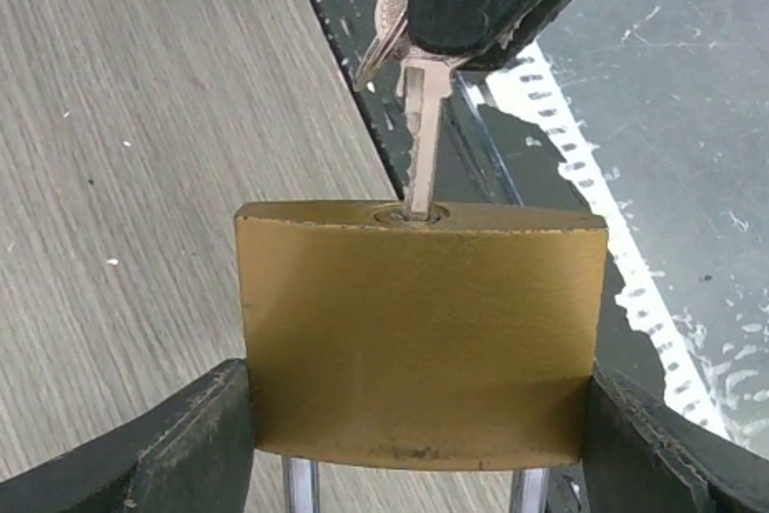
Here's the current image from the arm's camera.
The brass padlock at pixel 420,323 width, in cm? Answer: approx. 6.5 centimetres
